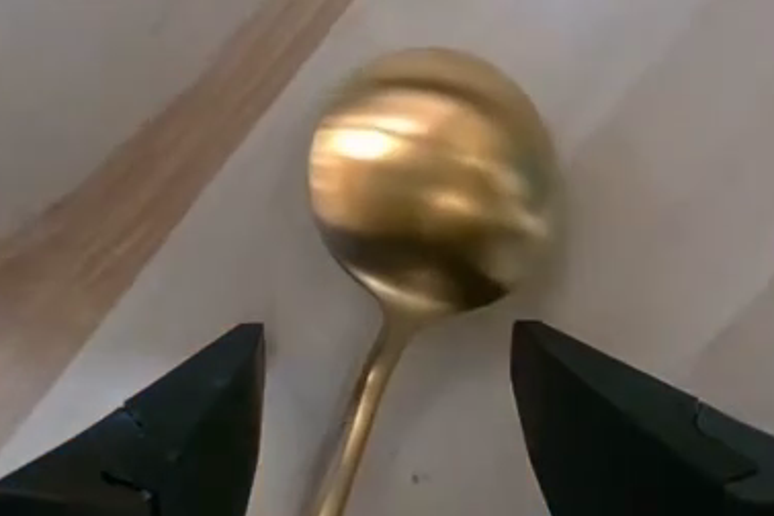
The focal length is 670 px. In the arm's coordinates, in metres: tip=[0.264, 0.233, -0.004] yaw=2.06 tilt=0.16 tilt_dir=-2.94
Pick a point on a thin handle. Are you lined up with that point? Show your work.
Thin handle: pixel (396, 328)
Where the gripper would land: (393, 349)
Offset right in the image ≈ 0.000 m
Offset up in the image ≈ 0.004 m
Image right, in the arm's axes = (cos(yaw), sin(yaw)) = (cos(2.06), sin(2.06)) = (-0.470, 0.883)
Image up, in the arm's axes = (-sin(yaw), cos(yaw)) = (-0.883, -0.470)
Move = offset right * image right + offset up * image up = 0.000 * (-0.470, 0.883) + 0.004 * (-0.883, -0.470) = (-0.004, -0.002) m
Goal = tip + move = (0.264, 0.233) + (-0.004, -0.002) = (0.260, 0.231) m
Length of the move = sqrt((-0.004)^2 + (-0.002)^2) = 0.004 m
Lined up (within 0.02 m)? 0.004 < 0.02, so yes
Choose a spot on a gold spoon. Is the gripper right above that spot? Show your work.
Gold spoon: pixel (433, 162)
Where the gripper would land: (393, 349)
Offset right in the image ≈ 0.004 m
Offset up in the image ≈ 0.032 m
Image right, in the arm's axes = (cos(yaw), sin(yaw)) = (cos(2.06), sin(2.06)) = (-0.470, 0.883)
Image up, in the arm's axes = (-sin(yaw), cos(yaw)) = (-0.883, -0.470)
Move = offset right * image right + offset up * image up = 0.004 * (-0.470, 0.883) + 0.032 * (-0.883, -0.470) = (-0.030, -0.012) m
Goal = tip + move = (0.264, 0.233) + (-0.030, -0.012) = (0.234, 0.221) m
Length of the move = sqrt((-0.030)^2 + (-0.012)^2) = 0.032 m
Lined up (within 0.02 m)? 0.032 >= 0.02, so no
